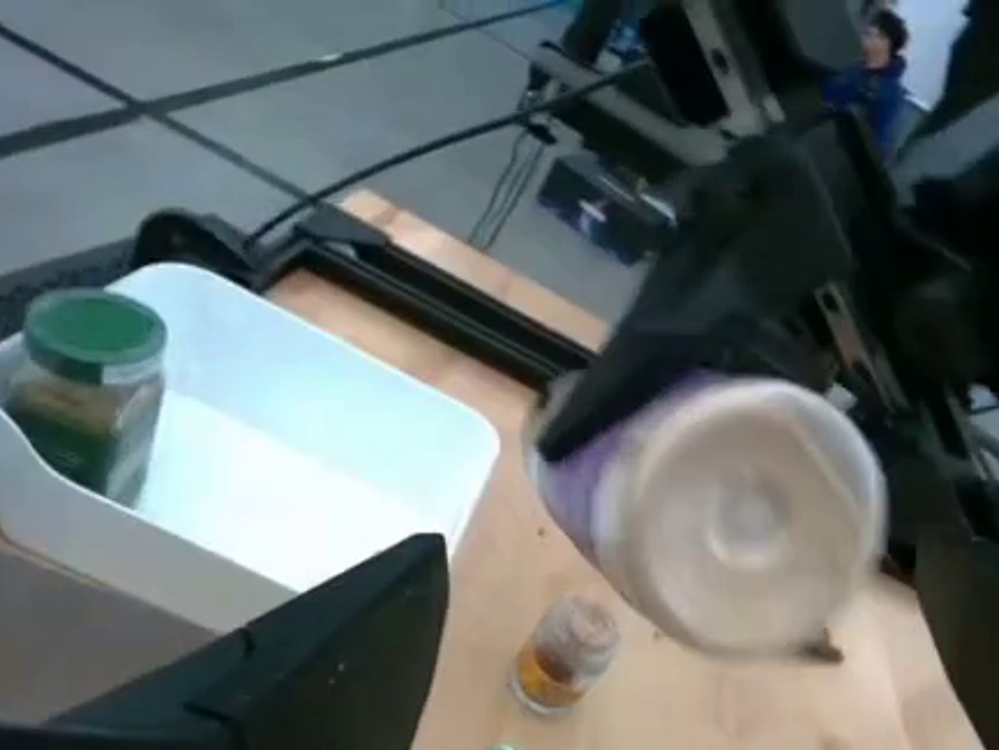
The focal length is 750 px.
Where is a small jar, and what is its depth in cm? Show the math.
Location: (86, 388)
Opposite edges: (67, 476), (107, 291)
Size in pixels = √((107 − 67)² + (476 − 291)²) = 189 px
True size ≈ 7.5 cm
Distance = focal length × true size / size in pixels = 750 × 7.5 / 189 = 29.8 cm
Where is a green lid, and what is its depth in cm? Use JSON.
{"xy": [91, 333], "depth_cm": 27.7}
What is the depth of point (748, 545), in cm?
12.3
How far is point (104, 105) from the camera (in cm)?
222.0
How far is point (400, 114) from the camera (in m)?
3.282
